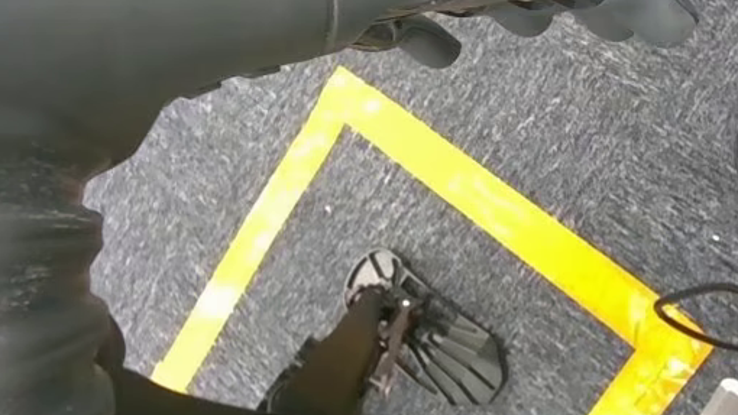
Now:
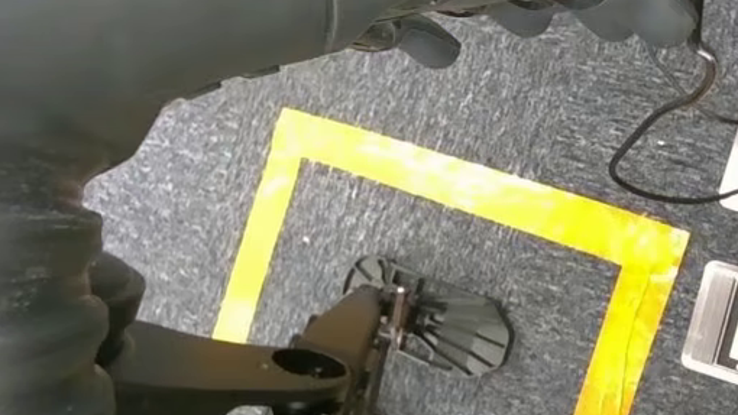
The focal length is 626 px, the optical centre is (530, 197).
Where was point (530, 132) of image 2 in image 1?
[583, 178]
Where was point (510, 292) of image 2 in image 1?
[515, 335]
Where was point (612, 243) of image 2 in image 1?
[633, 323]
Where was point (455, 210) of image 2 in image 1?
[483, 232]
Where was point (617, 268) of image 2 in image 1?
[630, 350]
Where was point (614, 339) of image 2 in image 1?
out of view
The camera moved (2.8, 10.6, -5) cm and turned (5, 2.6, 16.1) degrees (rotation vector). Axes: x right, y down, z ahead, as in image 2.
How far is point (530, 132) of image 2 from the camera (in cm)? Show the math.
Same point in image 1: (583, 178)
Lens distortion: small
Without the rotation = (583, 178) rotated by (-5, -2.6, -16.1) degrees = (555, 222)
Shift in y = 222 - 132 = 90 px
Pixels from centre = 222 - 197 = 25 px
Depth = (focal length * move down - pixels from centre * move ahead) / shift = (626 * 10.6 - 25 * (-5)) / 90 = (6635.6 - (-125)) / 90 = 6760.6 / 90 = 75.1 cm
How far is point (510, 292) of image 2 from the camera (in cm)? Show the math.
Same point in image 1: (515, 335)
Lens distortion: small
Without the rotation = (515, 335) rotated by (-5, -2.6, -16.1) degrees = (534, 396)
Shift in y = 396 - 292 = 104 px
Pixels from centre = 396 - 197 = 199 px
Depth = (focal length * move down - pixels from centre * move ahead) / shift = (626 * 10.6 - 199 * (-5)) / 104 = (6635.6 - (-995)) / 104 = 7630.6 / 104 = 73.4 cm
